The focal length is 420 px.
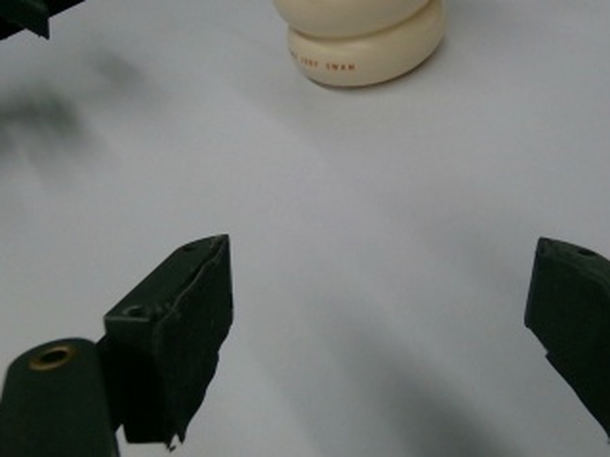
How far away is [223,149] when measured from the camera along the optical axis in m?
0.260

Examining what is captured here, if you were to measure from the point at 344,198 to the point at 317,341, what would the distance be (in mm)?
75

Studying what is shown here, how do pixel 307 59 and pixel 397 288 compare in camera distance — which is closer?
pixel 397 288

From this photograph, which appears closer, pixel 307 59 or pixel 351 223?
pixel 351 223

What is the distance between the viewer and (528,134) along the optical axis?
19.7 centimetres

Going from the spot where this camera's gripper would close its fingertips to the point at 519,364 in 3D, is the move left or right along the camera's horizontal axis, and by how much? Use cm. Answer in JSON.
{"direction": "right", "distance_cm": 5.6}

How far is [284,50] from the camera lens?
0.316 meters

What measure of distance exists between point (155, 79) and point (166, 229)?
0.173m

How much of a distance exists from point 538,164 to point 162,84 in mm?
279

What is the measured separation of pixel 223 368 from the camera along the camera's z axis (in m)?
0.170

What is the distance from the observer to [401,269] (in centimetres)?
17.3

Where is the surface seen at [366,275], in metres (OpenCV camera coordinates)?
(0.027, 0.020, 0.176)

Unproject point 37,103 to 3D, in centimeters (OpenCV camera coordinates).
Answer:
(-22.9, -10.7, 37.3)

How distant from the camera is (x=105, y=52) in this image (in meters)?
0.404

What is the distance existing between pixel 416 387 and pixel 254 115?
0.651ft

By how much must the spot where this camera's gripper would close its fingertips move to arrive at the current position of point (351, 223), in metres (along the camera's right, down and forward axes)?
(0.004, -0.009, 0.085)

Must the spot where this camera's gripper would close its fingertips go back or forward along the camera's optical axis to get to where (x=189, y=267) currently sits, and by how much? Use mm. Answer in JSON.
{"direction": "back", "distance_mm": 29}

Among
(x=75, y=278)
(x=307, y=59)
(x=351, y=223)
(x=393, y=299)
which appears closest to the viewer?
(x=393, y=299)

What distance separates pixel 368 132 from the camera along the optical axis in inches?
9.13

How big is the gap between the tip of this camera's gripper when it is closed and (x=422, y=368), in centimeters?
6.1

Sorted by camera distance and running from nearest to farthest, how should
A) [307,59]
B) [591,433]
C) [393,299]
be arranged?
[591,433], [393,299], [307,59]

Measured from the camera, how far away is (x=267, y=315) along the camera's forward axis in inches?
7.05

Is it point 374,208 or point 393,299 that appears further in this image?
point 374,208

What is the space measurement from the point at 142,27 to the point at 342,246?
35.6 centimetres

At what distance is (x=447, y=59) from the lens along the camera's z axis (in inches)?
9.93

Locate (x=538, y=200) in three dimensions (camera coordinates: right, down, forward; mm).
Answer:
(102, -12, 173)

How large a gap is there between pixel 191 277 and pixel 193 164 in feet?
0.629
